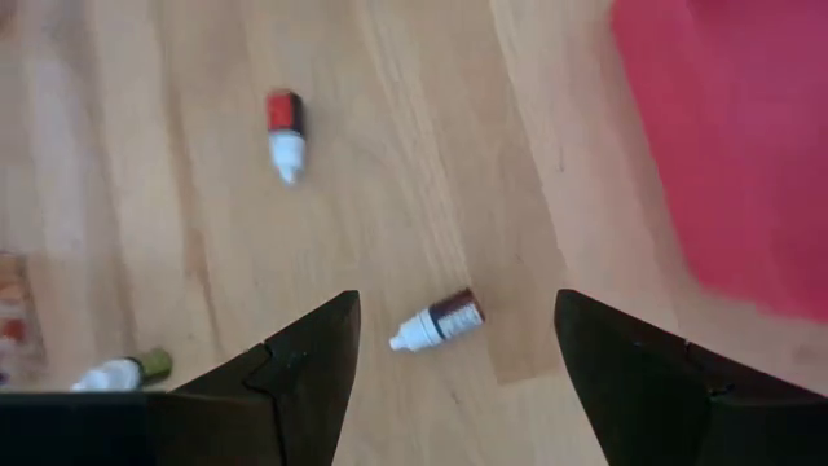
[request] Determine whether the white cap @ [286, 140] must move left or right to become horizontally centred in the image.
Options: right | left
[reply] right
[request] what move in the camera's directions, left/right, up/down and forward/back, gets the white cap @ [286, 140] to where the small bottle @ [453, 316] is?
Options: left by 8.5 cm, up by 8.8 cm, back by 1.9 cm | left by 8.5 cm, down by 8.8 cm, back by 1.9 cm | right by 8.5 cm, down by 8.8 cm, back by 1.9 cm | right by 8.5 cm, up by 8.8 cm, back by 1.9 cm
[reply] right by 8.5 cm, down by 8.8 cm, back by 1.9 cm
